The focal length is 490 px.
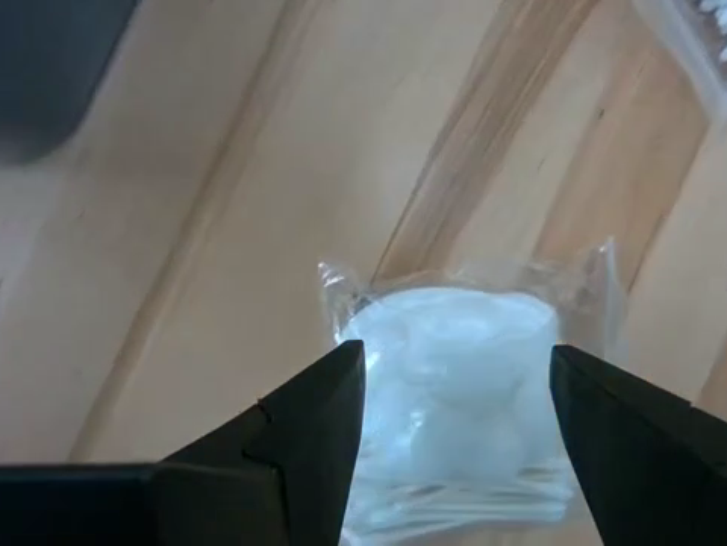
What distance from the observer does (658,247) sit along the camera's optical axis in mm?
161

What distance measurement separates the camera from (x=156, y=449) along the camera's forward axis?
149mm

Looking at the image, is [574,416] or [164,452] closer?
[574,416]

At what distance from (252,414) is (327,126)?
9.6 cm

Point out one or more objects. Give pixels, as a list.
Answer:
- white fluffy clear-wrapped packet [447,410]

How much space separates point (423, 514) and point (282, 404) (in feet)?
0.294

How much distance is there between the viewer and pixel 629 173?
157 millimetres

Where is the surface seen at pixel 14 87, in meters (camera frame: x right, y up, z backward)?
(-0.089, 0.048, -0.135)

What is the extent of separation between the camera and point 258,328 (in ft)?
0.489

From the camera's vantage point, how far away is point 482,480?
142 millimetres

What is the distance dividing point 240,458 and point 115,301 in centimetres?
10.0

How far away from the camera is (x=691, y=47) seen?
6.13 inches

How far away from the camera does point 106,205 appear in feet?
0.463

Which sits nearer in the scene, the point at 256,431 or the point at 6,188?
the point at 256,431

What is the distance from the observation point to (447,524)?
0.146 metres

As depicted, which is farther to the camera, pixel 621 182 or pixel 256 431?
pixel 621 182

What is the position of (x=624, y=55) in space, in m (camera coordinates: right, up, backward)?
(0.086, 0.072, -0.154)

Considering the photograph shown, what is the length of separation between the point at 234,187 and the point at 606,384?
0.110m
